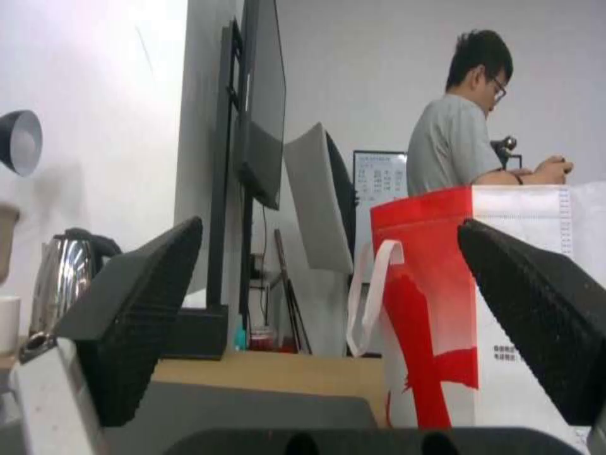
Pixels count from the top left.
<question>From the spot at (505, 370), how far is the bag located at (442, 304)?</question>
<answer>roughly 7.4 cm</answer>
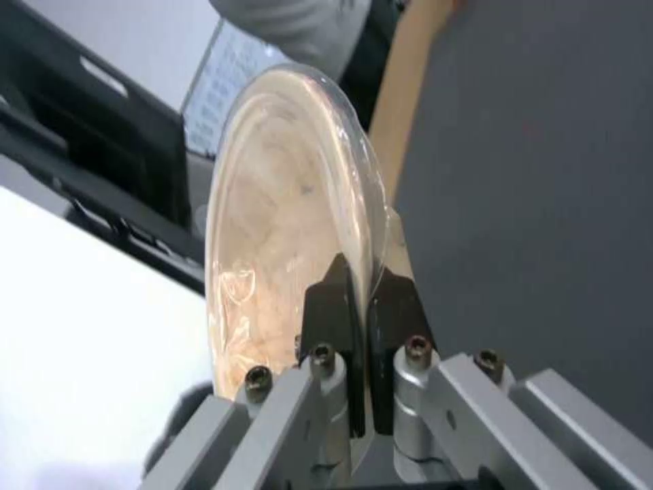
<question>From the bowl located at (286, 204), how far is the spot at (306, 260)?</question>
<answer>roughly 2.6 cm</answer>
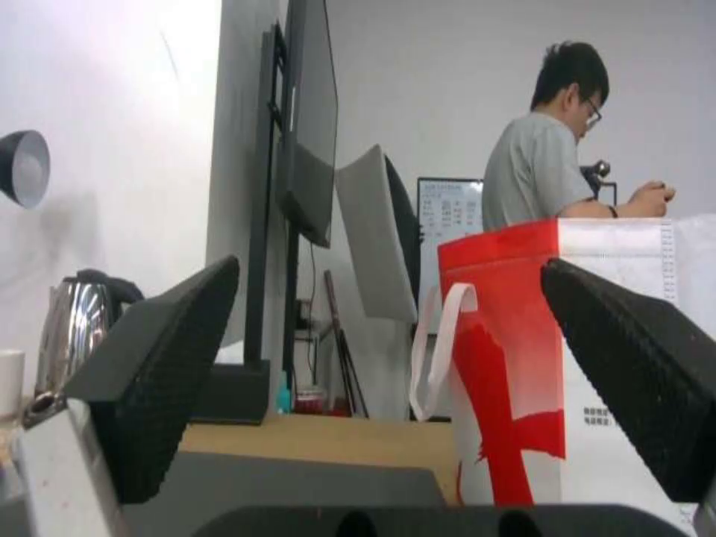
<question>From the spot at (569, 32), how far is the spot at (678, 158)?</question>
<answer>roughly 124.0 cm</answer>
